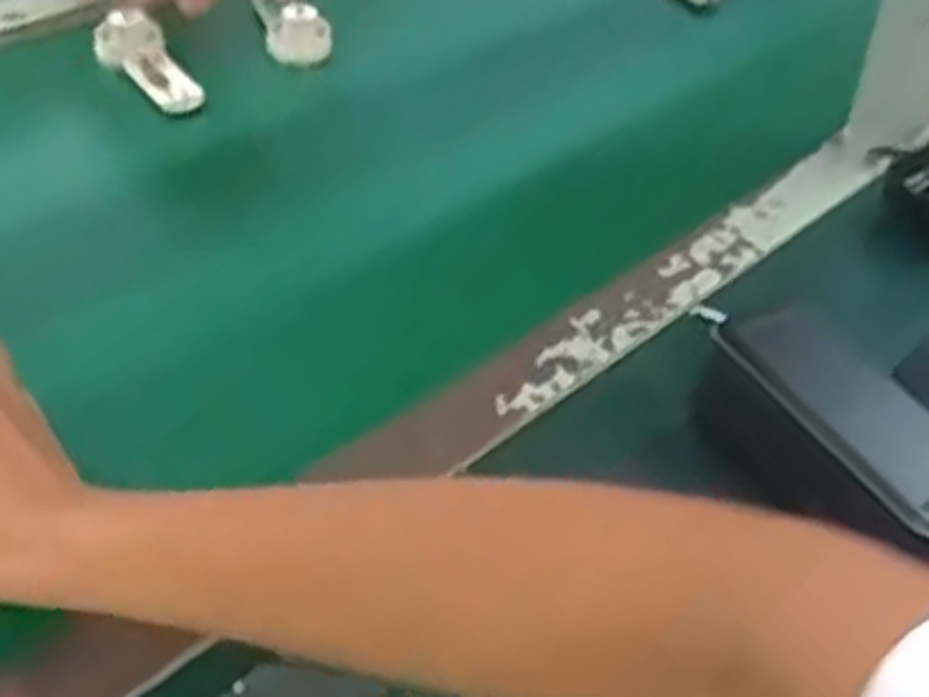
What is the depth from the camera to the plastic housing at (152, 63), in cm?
77.0
